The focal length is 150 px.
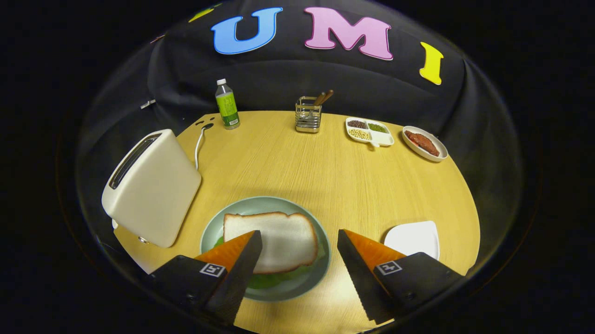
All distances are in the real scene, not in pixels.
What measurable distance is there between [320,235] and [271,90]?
647mm

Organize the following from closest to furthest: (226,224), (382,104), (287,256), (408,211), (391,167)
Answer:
(287,256), (226,224), (408,211), (391,167), (382,104)

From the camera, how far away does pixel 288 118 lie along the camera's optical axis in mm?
560

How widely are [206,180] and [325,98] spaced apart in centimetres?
36.7

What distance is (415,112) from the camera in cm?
53.5

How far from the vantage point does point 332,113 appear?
62.4cm

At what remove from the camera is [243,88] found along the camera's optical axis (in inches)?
21.79

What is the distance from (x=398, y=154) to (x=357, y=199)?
0.817 feet

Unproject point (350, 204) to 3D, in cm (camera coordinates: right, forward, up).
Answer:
(9.1, 27.0, -6.8)

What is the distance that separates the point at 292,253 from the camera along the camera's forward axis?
0.18m

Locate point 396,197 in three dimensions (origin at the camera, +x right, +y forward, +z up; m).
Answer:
(0.203, 0.278, -0.059)

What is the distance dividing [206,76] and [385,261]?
91.1cm

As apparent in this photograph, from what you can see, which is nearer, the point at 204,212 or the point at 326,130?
the point at 204,212

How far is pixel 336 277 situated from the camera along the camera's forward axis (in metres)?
0.17

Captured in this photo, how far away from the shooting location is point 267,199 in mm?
249

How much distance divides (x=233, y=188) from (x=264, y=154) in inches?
5.27

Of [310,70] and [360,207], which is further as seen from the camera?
[310,70]

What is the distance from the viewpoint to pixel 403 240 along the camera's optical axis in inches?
7.77

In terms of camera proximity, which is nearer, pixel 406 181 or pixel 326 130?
pixel 406 181

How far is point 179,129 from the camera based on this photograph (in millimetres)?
718

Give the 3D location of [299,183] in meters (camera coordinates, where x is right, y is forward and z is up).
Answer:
(-0.005, 0.310, -0.024)

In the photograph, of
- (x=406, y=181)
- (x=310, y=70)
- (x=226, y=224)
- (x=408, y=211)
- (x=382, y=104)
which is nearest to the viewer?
(x=226, y=224)

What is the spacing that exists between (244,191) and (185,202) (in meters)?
0.13
